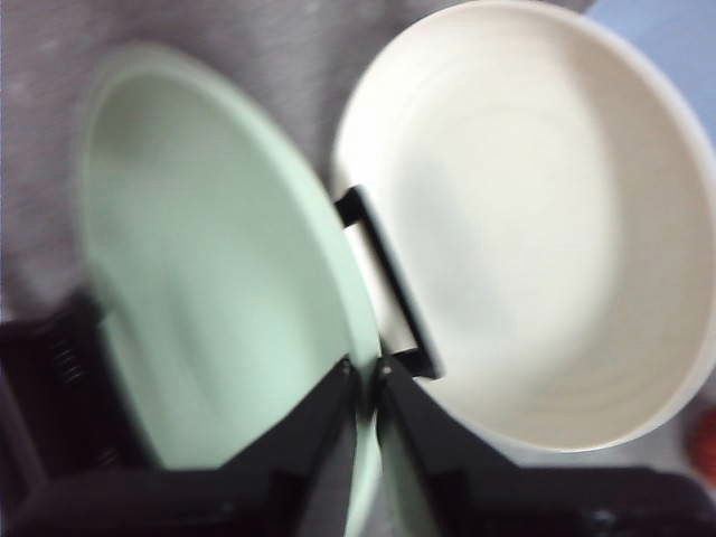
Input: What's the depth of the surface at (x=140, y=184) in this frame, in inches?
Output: 7.3in.
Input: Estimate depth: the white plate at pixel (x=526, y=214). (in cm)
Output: 24.2cm from the camera.
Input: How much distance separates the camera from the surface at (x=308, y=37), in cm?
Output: Estimated at 34.9cm.
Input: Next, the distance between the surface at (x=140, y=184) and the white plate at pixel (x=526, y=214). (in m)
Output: Straight line: 0.168m.
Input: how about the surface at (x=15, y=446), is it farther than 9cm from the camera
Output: yes
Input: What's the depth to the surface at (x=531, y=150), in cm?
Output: 22.9cm from the camera.
